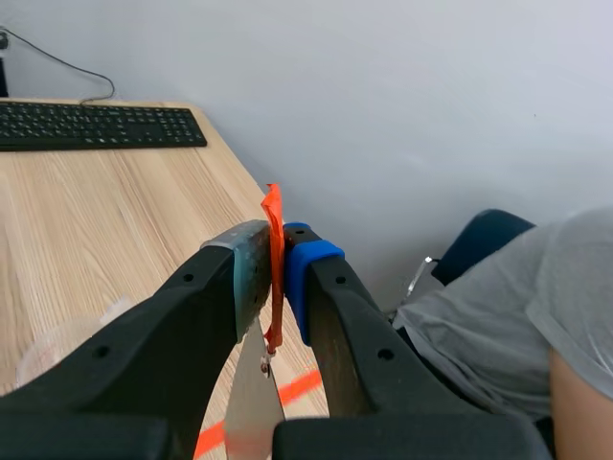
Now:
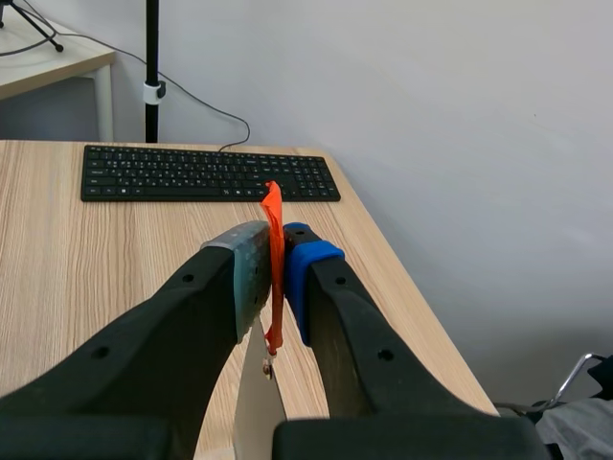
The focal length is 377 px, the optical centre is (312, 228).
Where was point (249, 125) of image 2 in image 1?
[113, 82]
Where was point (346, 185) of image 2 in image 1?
[213, 132]
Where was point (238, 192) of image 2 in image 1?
[101, 140]
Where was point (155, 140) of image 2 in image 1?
[6, 94]
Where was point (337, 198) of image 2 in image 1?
[204, 144]
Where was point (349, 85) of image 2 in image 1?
[204, 38]
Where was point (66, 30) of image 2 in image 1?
out of view
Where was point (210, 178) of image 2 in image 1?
[70, 129]
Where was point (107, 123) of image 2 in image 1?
out of view
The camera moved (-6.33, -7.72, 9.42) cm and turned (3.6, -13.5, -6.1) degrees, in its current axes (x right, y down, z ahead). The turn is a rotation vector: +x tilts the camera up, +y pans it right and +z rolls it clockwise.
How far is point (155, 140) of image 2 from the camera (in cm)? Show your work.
Same point in image 1: (6, 94)
Lens distortion: small
With the camera's turn undone = (6, 94) rotated by (-3.6, 13.5, 6.1) degrees = (147, 114)
Parallax in y = 114 - 140 = -26 px
Pixels from centre = 114 - 228 = -114 px
Depth = (focal length * move down - pixels from centre * move ahead) / parallax = (377 * (-7.72) - (-114) * 9.42) / (-26) = (-2910.44 - (-1073.88)) / (-26) = -1836.56 / (-26) = 70.6 cm
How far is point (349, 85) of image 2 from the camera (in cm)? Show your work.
Same point in image 1: (204, 38)
Lens distortion: small
With the camera's turn undone = (204, 38) rotated by (-3.6, 13.5, 6.1) degrees = (315, 67)
Parallax in x = 315 - 349 = -34 px
Pixels from centre = 315 - 312 = 3 px
Depth = (focal length * move right - pixels from centre * move ahead) / parallax = (377 * (-6.33) - 3 * 9.42) / (-34) = (-2386.41 - 28.26) / (-34) = -2414.67 / (-34) = 71.0 cm
